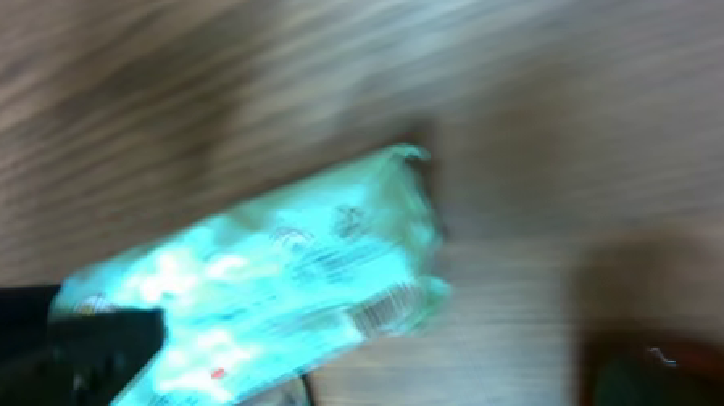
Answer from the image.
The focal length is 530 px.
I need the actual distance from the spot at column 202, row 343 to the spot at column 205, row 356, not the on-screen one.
0.5 centimeters.
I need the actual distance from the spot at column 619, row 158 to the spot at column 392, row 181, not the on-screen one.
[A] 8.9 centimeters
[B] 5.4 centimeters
A
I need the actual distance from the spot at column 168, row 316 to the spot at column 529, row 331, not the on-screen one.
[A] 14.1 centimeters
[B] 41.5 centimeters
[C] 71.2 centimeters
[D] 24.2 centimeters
A
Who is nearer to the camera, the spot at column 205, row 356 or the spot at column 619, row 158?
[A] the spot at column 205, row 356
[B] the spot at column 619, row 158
A
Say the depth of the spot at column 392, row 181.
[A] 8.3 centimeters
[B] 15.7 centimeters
B
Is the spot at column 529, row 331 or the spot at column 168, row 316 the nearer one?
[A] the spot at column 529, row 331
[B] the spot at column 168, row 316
B
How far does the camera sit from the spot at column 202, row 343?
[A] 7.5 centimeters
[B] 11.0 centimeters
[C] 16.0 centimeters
C
